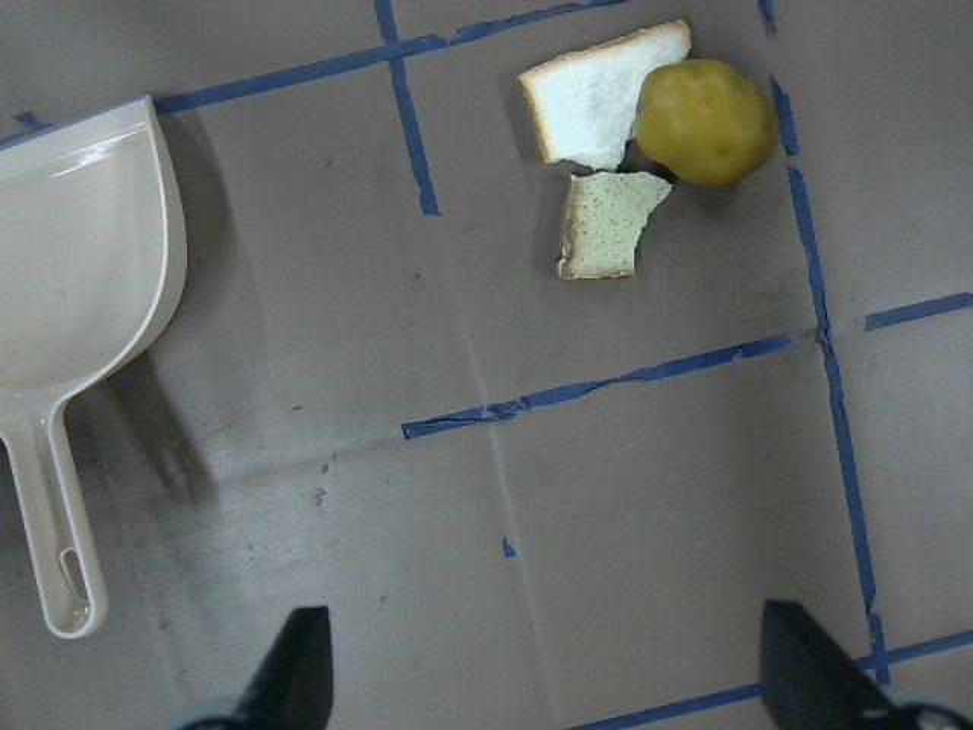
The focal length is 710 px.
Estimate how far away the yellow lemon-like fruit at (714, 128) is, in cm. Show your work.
Actual span ≈ 8.6 cm
Edges: (643, 83), (766, 161)
Span in pixels = √((766 - 643)² + (161 - 83)²) = 146 px
Depth = focal length × actual span / span in pixels = 710 × 8.6 / 146 = 41.8 cm
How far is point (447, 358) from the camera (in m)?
0.47
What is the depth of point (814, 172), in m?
0.46
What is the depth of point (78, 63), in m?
0.44
